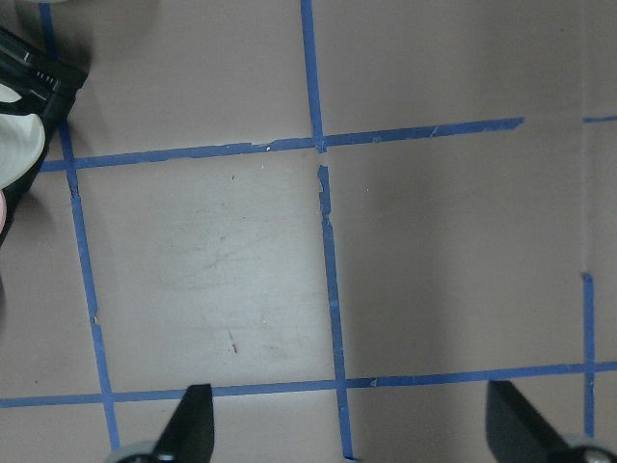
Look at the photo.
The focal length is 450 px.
### distance camera the surface at column 127, row 422
I need it in inches. No need to be exact.
About 18 in

### The surface at column 256, row 159 closer than 8 in to the lens? Return a boolean.
False

### So how far away from us is the surface at column 121, row 279 in this picture in inches? No need to be exact.
About 17 in

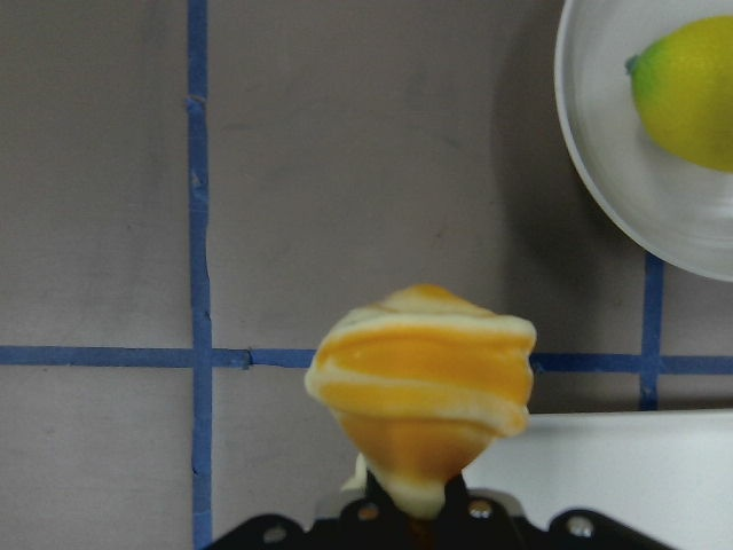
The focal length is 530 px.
### distance camera the surface at column 40, row 122
I need it in inches. No need to be exact.
About 11 in

### The surface at column 321, row 214 closer than 20 in to the lens? Return a boolean.
True

### So how far away from us is the surface at column 204, row 115 in this picture in inches? No need to be exact.
About 11 in

